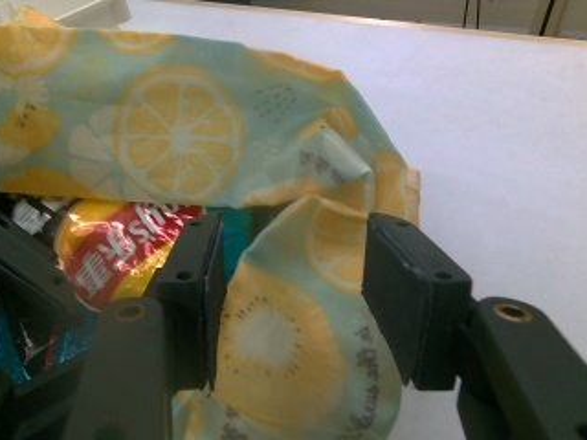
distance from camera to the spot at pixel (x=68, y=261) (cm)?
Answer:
13.8
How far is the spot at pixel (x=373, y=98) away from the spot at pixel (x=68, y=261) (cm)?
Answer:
24.6
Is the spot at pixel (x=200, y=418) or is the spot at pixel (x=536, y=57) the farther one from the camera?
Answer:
spot at pixel (x=536, y=57)
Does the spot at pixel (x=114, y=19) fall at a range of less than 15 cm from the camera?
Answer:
No
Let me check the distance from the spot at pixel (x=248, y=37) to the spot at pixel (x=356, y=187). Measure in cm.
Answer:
35.7
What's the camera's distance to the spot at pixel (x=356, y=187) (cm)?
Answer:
12.6
